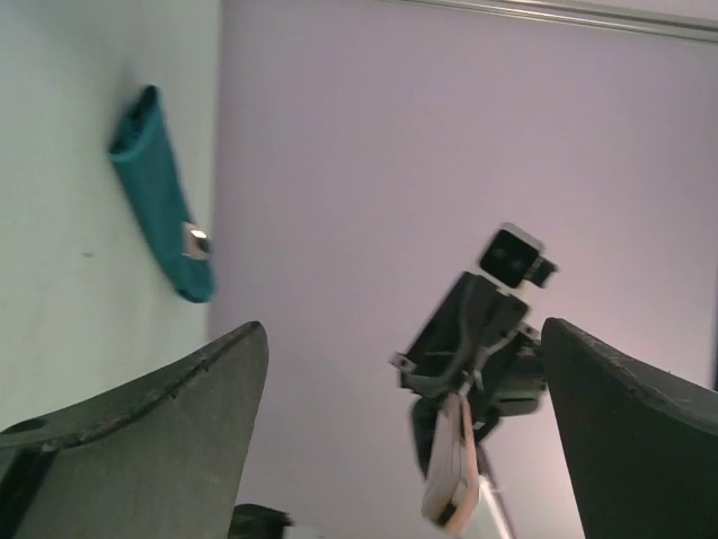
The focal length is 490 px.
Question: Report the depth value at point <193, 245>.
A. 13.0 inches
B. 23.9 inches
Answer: B

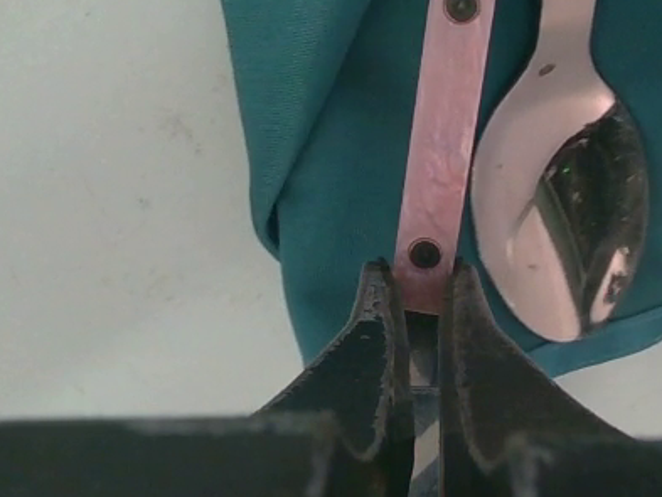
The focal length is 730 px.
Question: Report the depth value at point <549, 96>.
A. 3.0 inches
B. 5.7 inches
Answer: B

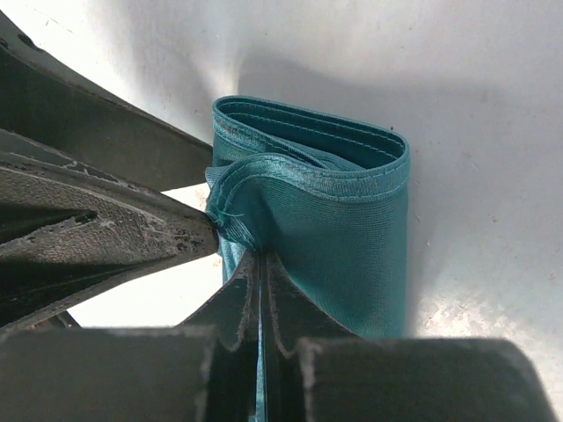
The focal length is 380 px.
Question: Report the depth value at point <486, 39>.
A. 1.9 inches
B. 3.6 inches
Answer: B

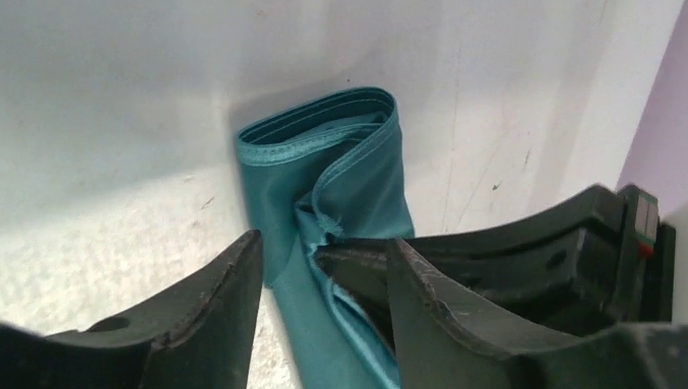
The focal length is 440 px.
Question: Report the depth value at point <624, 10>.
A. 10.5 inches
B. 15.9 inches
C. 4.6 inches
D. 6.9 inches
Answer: B

